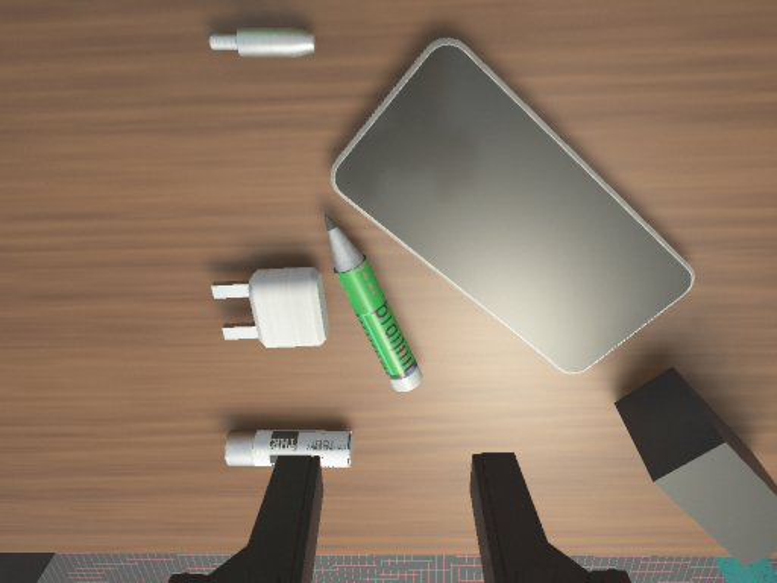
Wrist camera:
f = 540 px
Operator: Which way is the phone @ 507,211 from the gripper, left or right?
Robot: It's right for the phone @ 507,211.
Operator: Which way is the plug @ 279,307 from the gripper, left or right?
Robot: It's left for the plug @ 279,307.
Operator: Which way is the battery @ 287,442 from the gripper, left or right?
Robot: It's left for the battery @ 287,442.
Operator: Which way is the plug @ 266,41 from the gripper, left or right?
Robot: It's left for the plug @ 266,41.
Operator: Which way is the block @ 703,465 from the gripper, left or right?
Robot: It's right for the block @ 703,465.
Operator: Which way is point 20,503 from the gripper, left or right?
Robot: It's left for point 20,503.
